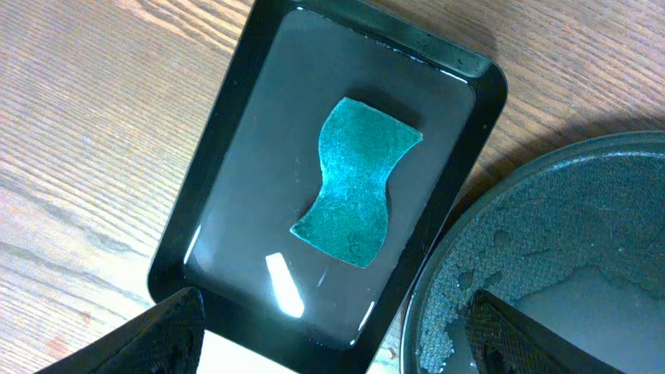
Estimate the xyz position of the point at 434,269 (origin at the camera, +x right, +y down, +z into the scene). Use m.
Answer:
(0.083, 0.068, 0.281)

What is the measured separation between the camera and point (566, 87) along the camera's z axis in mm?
265

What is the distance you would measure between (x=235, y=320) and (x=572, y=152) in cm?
30.6

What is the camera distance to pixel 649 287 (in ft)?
0.90

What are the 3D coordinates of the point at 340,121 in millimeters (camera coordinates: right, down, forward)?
(4, -49, 249)

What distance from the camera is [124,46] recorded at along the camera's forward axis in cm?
28.2

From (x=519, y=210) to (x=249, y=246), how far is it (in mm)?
228

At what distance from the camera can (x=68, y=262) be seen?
1.010ft

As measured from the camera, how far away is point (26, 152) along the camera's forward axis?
0.30 metres

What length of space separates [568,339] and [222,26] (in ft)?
1.28

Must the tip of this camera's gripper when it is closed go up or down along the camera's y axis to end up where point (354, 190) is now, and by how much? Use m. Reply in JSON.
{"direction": "up", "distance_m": 0.031}

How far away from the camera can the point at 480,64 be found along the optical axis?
240 mm

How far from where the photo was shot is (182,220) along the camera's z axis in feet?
0.89

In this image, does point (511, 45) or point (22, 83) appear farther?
point (22, 83)

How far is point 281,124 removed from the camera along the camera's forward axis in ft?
0.92

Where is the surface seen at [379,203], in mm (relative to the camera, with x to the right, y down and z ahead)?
(34, 12, 255)

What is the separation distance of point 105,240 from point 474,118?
0.34 metres

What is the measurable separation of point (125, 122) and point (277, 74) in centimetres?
14.0

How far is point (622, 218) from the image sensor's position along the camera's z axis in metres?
0.27

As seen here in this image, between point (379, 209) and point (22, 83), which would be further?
point (22, 83)

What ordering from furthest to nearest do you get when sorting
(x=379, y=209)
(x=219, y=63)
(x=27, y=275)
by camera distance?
1. (x=27, y=275)
2. (x=219, y=63)
3. (x=379, y=209)

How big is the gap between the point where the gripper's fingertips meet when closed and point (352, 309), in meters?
0.21

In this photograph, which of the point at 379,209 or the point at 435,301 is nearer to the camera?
the point at 379,209

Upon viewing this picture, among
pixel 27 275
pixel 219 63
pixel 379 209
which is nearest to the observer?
pixel 379 209

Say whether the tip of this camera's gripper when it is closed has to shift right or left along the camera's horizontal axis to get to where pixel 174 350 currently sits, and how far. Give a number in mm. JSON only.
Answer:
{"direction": "left", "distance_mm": 38}

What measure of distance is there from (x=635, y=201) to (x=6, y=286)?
0.56 meters

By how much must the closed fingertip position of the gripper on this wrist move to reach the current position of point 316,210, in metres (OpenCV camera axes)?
(-0.013, -0.016, 0.164)
